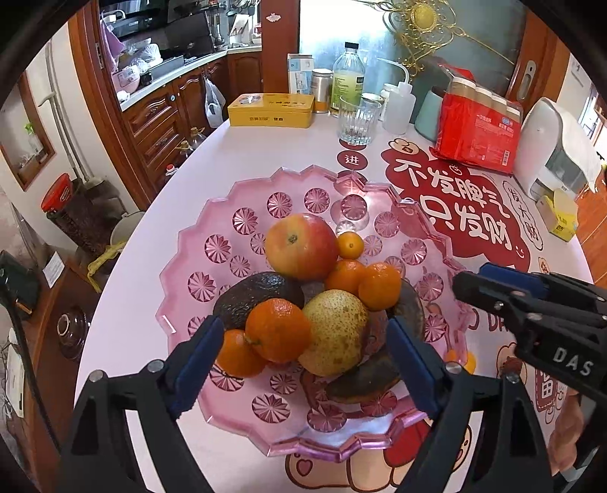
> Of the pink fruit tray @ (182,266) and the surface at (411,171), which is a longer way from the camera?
surface at (411,171)
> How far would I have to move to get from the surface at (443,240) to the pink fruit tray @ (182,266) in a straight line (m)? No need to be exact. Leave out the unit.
0.25
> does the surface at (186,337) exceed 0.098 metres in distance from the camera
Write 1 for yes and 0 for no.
1
